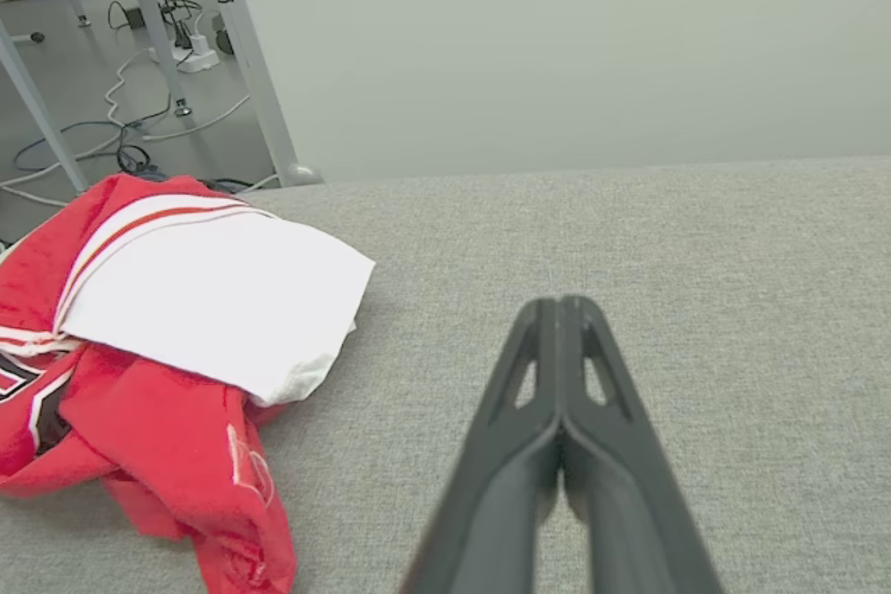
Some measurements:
Query: distance from camera to the garment @ (x=28, y=412), in cm? Answer in JSON.
Result: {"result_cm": 24.9}
Query: Please work out how wide the white sleeve cloth @ (x=227, y=294) is. [cm] Answer in JSON.
Result: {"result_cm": 10.2}
